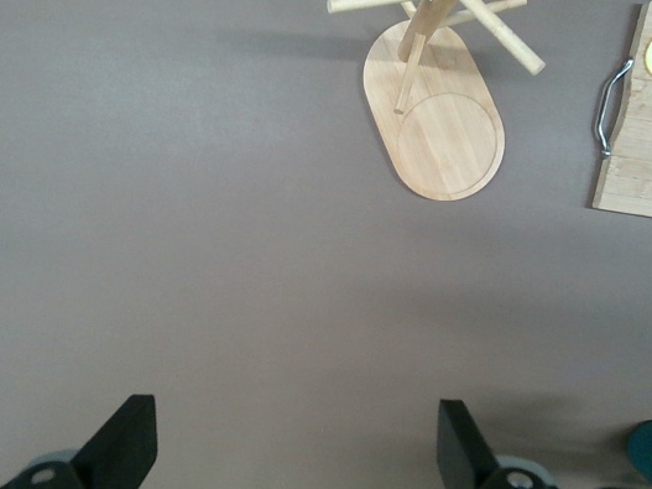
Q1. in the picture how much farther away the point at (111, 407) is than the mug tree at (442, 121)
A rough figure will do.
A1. 4 inches

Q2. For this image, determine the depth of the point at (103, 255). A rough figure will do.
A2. 25 inches

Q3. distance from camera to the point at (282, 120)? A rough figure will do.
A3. 23 inches

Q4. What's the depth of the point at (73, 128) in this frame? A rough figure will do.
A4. 23 inches

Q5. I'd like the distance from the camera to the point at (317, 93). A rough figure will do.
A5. 23 inches

